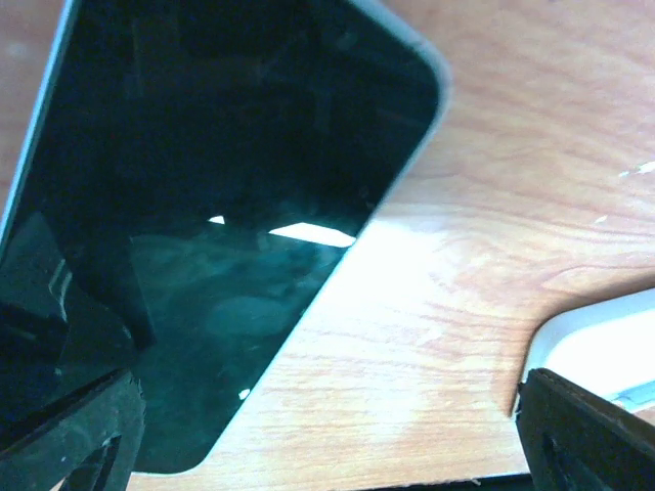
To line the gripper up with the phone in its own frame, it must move 55 mm up.
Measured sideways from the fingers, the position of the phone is 25 mm to the left.
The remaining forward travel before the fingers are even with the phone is 18 mm.
